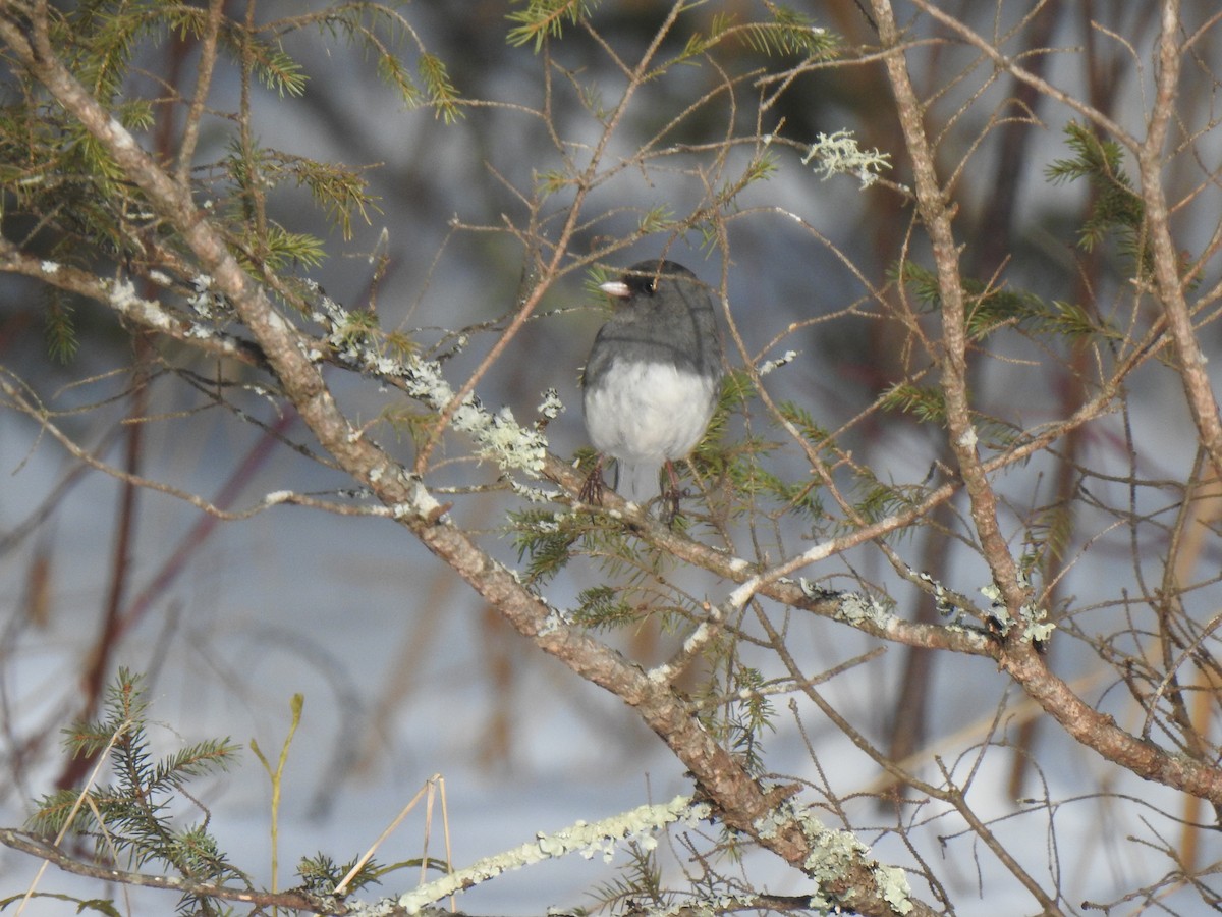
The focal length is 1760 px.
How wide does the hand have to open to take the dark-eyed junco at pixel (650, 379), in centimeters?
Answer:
I'd say 7.1 cm.
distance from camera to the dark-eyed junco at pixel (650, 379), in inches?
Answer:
Close to 36.8 in.
